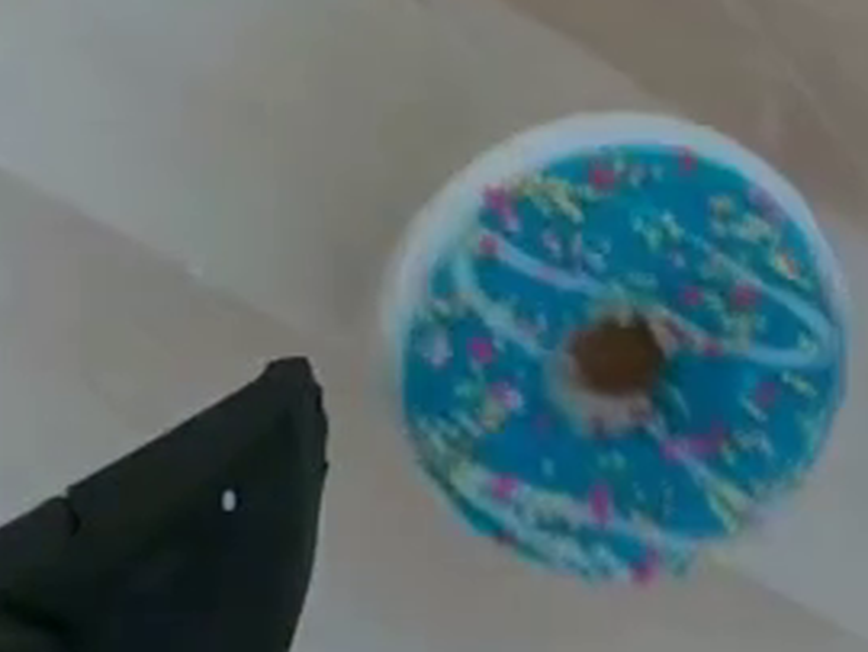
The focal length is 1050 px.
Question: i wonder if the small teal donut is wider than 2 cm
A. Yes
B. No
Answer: A

